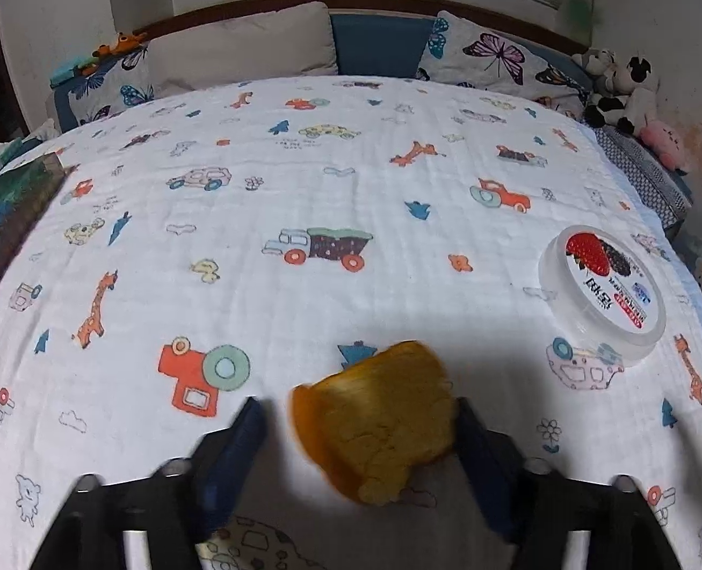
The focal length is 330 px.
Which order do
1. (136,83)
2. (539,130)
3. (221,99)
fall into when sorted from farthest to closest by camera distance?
1. (136,83)
2. (221,99)
3. (539,130)

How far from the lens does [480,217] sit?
0.636ft

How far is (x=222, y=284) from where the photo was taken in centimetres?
15.8

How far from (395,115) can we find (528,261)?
19.8cm

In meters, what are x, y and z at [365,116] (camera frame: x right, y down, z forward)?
(0.013, -0.159, 0.282)

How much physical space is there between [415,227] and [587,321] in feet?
0.353

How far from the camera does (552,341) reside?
140mm

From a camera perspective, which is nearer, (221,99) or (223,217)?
(223,217)

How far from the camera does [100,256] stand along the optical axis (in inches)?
6.90

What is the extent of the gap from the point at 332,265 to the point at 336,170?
0.088 meters

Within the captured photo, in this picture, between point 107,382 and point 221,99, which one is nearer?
point 107,382

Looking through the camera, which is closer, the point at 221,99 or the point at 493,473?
the point at 493,473

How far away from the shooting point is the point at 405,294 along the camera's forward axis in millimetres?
155

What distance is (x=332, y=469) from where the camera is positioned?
3.33 inches

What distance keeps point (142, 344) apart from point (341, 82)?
0.364 meters

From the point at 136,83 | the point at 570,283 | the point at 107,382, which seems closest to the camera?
the point at 107,382

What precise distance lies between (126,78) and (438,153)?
1.184 meters

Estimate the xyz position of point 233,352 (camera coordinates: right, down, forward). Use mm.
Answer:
(-51, 28, 135)

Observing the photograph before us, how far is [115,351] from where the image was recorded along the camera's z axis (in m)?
0.133

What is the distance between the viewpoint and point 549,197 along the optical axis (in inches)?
8.56

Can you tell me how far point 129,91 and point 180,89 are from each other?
0.801 ft

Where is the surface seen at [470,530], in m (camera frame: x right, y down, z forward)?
(0.044, 0.088, 0.090)

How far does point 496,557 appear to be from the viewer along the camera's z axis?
0.082 metres
